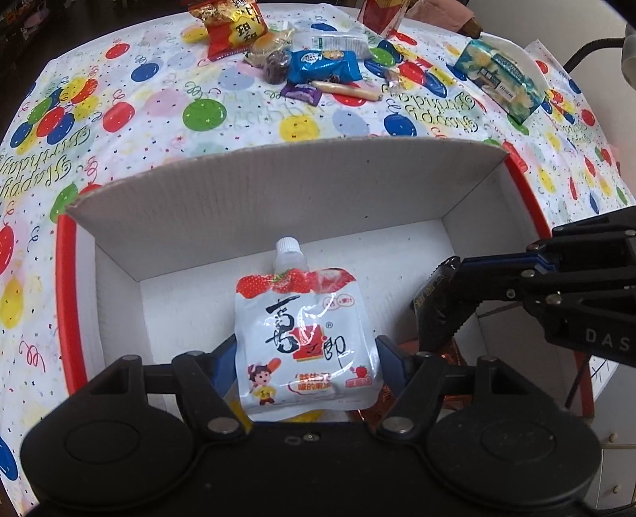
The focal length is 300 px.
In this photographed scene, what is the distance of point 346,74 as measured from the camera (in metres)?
0.277

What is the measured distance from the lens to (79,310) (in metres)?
0.097

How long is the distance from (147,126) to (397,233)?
0.268m

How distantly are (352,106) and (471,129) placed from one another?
0.579 feet

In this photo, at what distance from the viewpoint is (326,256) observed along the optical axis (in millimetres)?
231

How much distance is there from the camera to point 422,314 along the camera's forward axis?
0.604ft

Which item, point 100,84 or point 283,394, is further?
point 100,84

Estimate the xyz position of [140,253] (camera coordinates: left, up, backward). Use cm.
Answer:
(10.7, 1.1, -16.2)

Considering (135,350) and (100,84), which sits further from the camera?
(100,84)

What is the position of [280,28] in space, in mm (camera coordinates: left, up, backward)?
(49, 366, -335)

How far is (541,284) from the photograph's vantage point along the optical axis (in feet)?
0.335

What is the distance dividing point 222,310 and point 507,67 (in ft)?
1.766

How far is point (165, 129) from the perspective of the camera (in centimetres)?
24.3

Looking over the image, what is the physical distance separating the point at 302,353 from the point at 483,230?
0.594ft

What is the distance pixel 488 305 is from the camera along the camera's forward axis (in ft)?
0.735

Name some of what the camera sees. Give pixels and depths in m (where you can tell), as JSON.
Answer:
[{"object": "white strawberry jelly pouch", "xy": [302, 330], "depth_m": 0.142}, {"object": "white cardboard box", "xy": [278, 199], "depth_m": 0.164}, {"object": "dark packet", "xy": [427, 294]}, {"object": "teal pack", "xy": [501, 80], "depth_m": 0.340}]

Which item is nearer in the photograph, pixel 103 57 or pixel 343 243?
pixel 343 243

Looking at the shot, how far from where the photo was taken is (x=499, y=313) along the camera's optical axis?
21.1 centimetres
